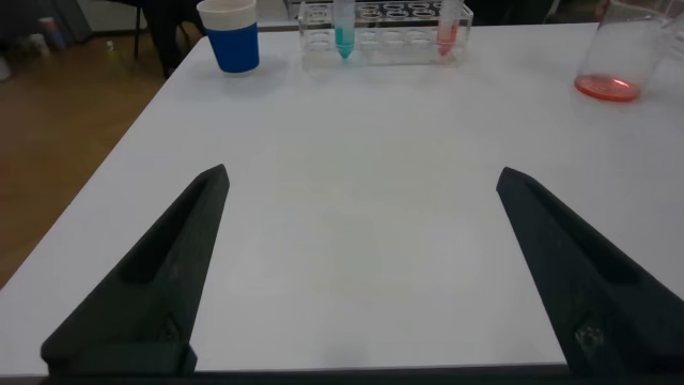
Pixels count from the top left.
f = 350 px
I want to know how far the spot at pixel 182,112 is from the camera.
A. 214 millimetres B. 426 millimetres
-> B.
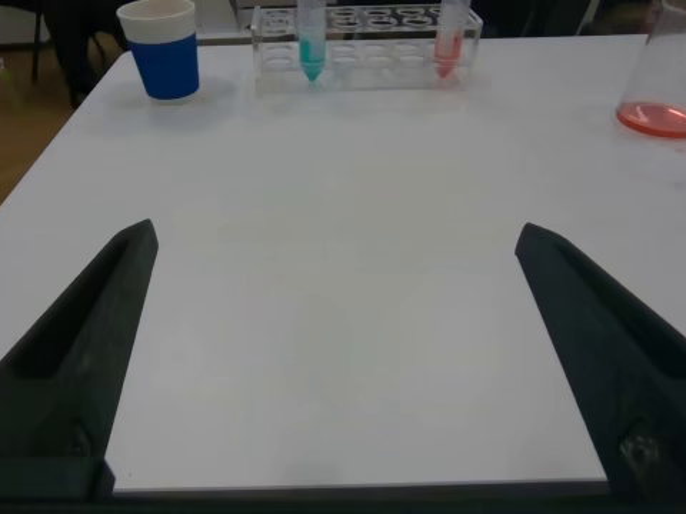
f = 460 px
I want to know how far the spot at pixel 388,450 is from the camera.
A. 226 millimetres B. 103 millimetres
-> A.
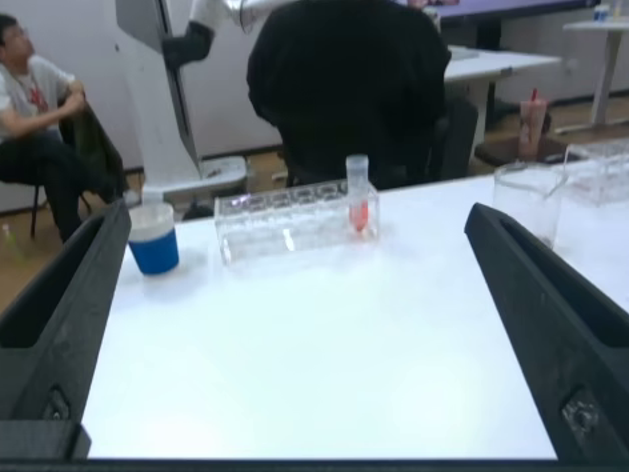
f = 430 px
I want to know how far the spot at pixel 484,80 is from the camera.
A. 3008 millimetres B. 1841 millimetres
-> B.
